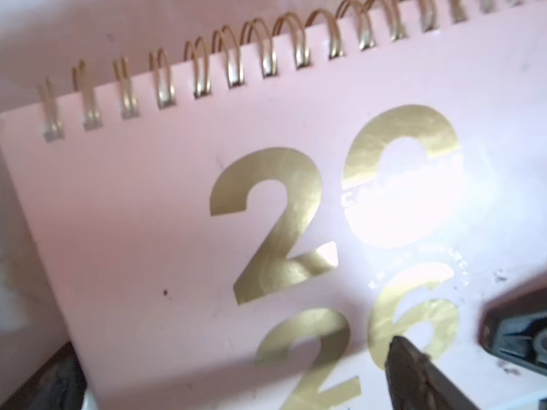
(1) Which gripper-frame move puts the fingers right at the pale pink calendar at (290, 199)? [millimetres] Positive means right and up and forward.
Solution: [+14, +43, +7]
